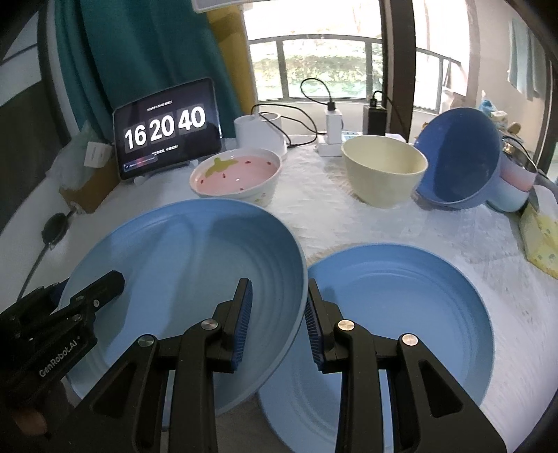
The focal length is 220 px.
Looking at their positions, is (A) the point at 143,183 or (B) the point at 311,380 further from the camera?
(A) the point at 143,183

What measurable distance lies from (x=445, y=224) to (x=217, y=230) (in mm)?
281

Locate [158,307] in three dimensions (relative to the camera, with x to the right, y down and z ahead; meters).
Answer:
(-0.087, 0.060, 0.135)

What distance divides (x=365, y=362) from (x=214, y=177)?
0.29m

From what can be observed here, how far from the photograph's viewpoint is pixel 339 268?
0.18 metres

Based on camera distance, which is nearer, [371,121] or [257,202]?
[257,202]

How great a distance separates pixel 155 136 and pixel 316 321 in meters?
0.45

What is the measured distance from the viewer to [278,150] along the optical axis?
388 millimetres

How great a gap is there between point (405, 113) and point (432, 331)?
1.677ft

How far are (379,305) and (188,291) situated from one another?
0.521 feet

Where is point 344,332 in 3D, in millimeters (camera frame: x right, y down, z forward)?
(26, 40, 72)

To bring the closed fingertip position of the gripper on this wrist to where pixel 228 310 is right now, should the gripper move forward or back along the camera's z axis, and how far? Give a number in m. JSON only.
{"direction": "back", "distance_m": 0.041}

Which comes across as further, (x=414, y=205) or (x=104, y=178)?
(x=104, y=178)

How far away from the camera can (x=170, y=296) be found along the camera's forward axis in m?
0.14

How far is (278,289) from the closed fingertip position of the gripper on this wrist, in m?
0.002

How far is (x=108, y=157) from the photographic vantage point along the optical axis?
352 millimetres

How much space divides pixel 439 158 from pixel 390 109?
0.24m

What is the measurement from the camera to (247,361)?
102 millimetres

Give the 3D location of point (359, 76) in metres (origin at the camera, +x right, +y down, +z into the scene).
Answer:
(0.725, -1.324, 1.430)

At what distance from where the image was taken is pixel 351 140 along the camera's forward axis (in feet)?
0.90

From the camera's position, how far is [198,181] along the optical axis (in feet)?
0.88

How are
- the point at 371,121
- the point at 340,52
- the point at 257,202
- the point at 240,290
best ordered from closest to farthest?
the point at 240,290 → the point at 257,202 → the point at 371,121 → the point at 340,52

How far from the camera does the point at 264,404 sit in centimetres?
10.8

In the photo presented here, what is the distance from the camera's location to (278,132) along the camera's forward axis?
37.9cm

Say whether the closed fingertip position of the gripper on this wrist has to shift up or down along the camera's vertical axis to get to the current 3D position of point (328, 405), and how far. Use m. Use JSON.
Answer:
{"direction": "down", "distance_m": 0.092}

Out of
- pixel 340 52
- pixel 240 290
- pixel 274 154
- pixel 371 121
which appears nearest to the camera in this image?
pixel 240 290

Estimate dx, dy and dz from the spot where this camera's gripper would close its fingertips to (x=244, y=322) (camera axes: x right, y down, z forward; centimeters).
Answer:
(-1.6, 0.6, -3.9)
